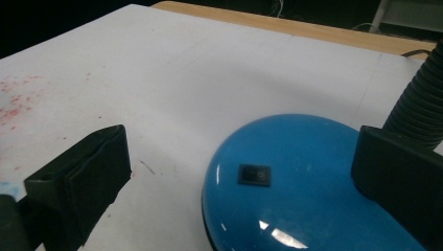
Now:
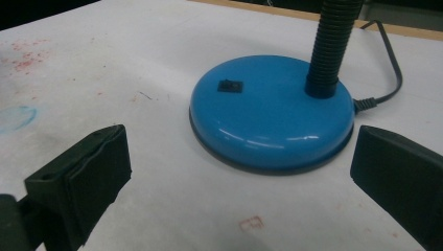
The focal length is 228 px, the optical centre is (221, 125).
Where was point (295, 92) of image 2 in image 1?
[341, 188]
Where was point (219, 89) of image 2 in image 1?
[241, 180]
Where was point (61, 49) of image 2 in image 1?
[53, 90]
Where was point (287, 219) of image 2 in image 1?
out of view
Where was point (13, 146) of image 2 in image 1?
out of view
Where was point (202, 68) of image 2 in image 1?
[214, 121]
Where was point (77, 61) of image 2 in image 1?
[70, 108]
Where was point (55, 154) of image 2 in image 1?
out of view
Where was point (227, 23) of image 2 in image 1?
[240, 49]
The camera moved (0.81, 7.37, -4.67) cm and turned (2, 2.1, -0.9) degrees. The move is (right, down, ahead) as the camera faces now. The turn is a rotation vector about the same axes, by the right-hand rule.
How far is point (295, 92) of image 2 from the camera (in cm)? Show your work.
Match in image 1: (341, 188)
Lens distortion: small
Corrected for the turn = (341, 188) rotated by (-2, -2.1, 0.9) degrees = (331, 197)
Disparity in y = 197 - 92 = 105 px
Pixels from centre = 197 - 125 = 72 px
Depth = (focal length × move down - pixels from centre × move ahead) / disparity = (228 × 7.37 - 72 × (-4.67)) / 105 = (1680.36 - (-336.24)) / 105 = 2016.6 / 105 = 19.2 cm
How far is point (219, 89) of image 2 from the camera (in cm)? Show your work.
Match in image 1: (241, 180)
Lens distortion: small
Corrected for the turn = (241, 180) rotated by (-2, -2.1, 0.9) degrees = (232, 189)
Disparity in y = 189 - 89 = 100 px
Pixels from centre = 189 - 125 = 64 px
Depth = (focal length × move down - pixels from centre × move ahead) / disparity = (228 × 7.37 - 64 × (-4.67)) / 100 = (1680.36 - (-298.88)) / 100 = 1979.24 / 100 = 19.8 cm
